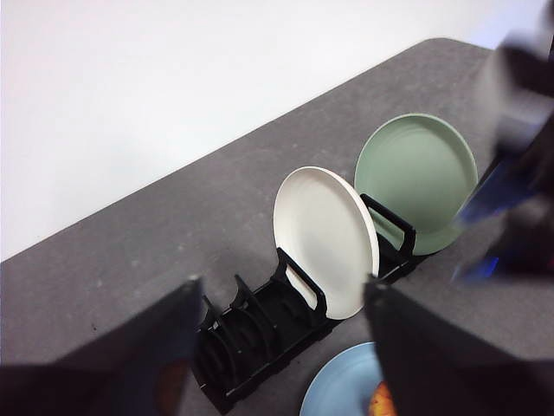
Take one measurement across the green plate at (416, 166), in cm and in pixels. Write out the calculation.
True size ≈ 16.1 cm
Edge pixels: (377, 129), (455, 213)
Size in pixels = √((455 - 377)² + (213 - 129)²) = 115 px
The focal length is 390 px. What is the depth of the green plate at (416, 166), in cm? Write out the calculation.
Depth = focal length × true size / size in pixels = 390 × 16.1 / 115 = 54.6 cm
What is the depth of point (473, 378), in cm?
6.3
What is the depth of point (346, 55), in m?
0.96
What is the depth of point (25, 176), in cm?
72.2
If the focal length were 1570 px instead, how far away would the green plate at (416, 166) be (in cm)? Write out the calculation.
Depth = focal length × true size / size in pixels = 1570 × 16.1 / 115 = 219.8 cm
